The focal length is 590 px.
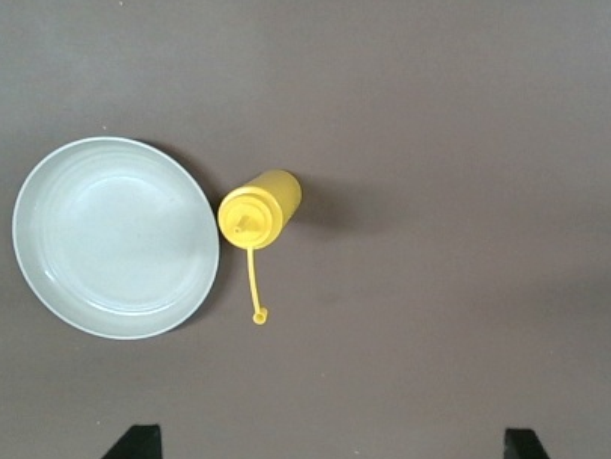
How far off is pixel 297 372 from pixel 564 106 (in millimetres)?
374

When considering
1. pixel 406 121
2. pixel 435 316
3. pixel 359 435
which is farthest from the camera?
pixel 359 435

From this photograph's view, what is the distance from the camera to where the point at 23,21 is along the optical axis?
0.573 meters

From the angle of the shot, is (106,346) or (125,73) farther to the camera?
(106,346)

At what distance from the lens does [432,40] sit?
526 mm

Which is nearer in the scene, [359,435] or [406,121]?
[406,121]

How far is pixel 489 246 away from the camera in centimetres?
55.7

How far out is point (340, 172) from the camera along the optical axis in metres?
0.563

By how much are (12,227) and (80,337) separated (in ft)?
0.425

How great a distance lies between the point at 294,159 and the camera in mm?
566

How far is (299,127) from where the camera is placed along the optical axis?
1.835ft

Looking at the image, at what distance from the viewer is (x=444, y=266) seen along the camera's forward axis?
567 millimetres

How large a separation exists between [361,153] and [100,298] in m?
0.301

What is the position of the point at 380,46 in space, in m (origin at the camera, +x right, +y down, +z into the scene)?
(0.070, -0.169, 0.533)

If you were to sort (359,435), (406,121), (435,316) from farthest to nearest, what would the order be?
1. (359,435)
2. (435,316)
3. (406,121)

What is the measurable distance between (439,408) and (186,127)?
382 mm

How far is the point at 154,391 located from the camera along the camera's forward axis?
638mm

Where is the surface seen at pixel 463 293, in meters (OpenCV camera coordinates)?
(0.159, 0.064, 0.570)

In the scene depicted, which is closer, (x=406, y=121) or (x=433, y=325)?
(x=406, y=121)

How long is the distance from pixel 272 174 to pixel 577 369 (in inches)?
14.41

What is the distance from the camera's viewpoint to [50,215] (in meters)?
0.599

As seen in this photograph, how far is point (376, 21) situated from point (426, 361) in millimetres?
337

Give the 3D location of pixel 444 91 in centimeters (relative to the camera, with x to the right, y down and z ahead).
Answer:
(13.0, -12.9, 53.4)
